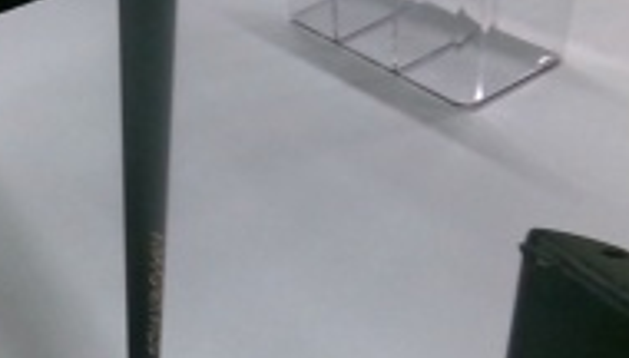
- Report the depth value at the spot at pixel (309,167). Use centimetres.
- 29.4 cm
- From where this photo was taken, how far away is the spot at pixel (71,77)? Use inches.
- 14.6 in
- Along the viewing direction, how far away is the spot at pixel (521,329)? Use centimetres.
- 10.4 cm
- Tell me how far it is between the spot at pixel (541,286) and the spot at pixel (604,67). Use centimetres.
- 25.4 cm
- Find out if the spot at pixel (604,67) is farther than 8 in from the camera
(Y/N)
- Y
